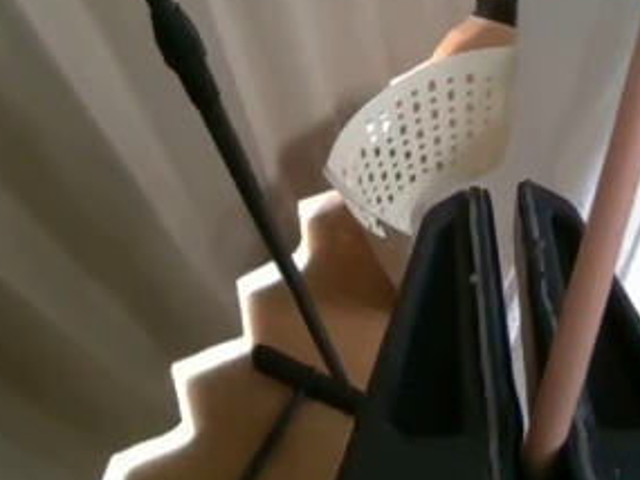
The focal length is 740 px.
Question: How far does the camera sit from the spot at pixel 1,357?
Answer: I'd say 95.6 cm.

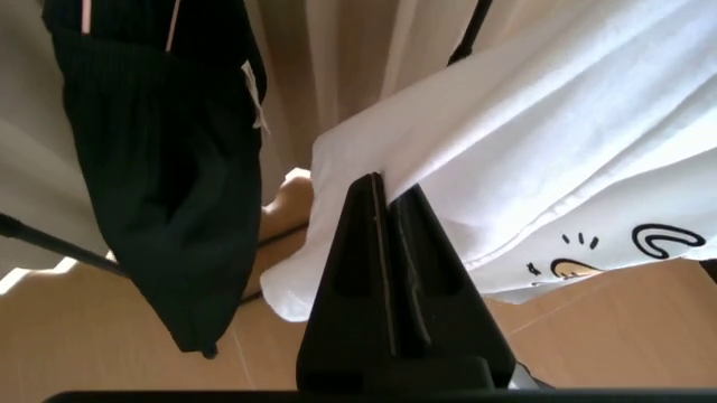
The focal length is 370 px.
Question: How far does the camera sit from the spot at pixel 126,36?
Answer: I'd say 30.4 cm.

